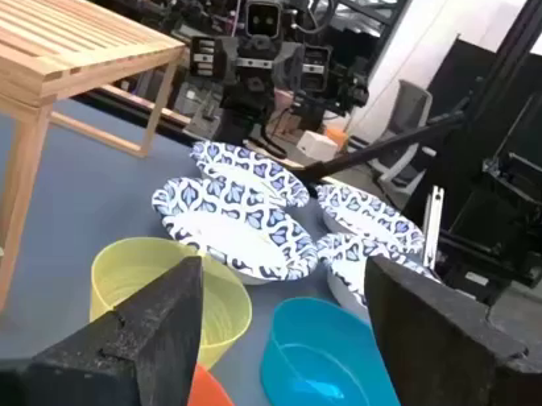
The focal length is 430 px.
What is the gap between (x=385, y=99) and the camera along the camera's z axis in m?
3.749

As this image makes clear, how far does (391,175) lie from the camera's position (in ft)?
8.142

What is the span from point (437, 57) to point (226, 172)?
3645mm

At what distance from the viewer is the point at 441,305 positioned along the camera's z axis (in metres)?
0.078

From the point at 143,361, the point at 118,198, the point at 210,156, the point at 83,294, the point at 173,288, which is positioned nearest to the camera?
the point at 143,361

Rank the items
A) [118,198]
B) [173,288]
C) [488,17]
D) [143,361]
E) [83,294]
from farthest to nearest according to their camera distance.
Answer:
[488,17]
[118,198]
[83,294]
[173,288]
[143,361]

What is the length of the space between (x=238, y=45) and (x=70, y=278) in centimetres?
38.3

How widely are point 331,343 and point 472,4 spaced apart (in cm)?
397.2

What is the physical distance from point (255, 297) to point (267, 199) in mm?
153

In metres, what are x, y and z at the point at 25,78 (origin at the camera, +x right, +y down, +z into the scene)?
(-0.116, -0.059, 0.194)

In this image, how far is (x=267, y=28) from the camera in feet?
1.876

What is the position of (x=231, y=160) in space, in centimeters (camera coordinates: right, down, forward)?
(-5.8, -6.2, 61.3)

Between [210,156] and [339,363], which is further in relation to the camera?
[210,156]

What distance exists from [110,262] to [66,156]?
9.18 inches

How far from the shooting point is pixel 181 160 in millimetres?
634

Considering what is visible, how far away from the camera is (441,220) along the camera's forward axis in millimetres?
787

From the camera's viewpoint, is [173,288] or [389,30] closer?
[173,288]

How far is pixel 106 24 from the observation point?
39.9cm

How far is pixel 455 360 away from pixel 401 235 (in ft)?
2.119

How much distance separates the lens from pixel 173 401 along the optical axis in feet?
0.248

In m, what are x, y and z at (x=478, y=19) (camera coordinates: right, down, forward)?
(1.694, -1.511, 3.576)

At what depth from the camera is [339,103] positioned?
6.158 ft

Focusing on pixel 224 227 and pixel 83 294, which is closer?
pixel 83 294
